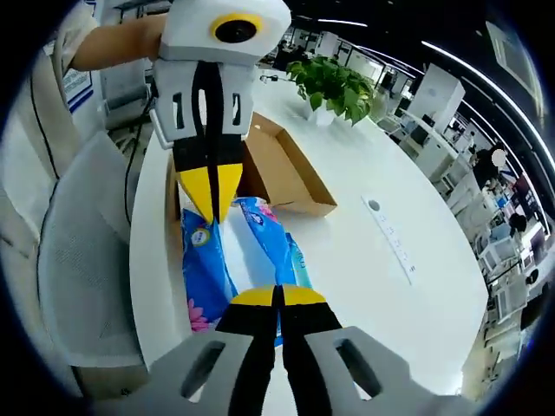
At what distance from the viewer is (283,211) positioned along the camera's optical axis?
0.389 metres

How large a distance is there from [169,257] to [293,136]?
52.6 centimetres

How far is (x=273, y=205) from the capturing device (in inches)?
10.92

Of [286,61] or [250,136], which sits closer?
[250,136]

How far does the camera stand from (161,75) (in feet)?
0.254

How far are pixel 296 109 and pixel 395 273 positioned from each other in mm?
779

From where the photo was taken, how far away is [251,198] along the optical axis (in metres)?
0.168

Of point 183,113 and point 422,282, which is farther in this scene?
point 422,282

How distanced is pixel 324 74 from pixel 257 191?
49.1 centimetres

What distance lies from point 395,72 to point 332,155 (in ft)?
20.266

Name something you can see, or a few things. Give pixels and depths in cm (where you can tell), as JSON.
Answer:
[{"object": "pack", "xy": [205, 269], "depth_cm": 11.6}, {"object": "open brown shoe box", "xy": [282, 174], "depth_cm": 38.4}, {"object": "potted plant", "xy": [334, 81], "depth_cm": 52.1}, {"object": "grey office chair", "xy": [82, 259]}, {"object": "white power strip", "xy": [390, 238], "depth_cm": 40.5}]

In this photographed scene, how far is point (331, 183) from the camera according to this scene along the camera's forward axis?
484mm

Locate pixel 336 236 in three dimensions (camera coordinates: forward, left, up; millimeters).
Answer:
(377, -126, -68)

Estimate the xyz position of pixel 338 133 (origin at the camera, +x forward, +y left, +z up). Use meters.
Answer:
(0.709, -0.256, 0.303)

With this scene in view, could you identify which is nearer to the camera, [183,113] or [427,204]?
[183,113]

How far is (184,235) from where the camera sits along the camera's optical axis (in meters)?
0.132

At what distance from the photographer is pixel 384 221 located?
0.439m

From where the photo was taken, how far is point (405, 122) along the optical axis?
3122 millimetres
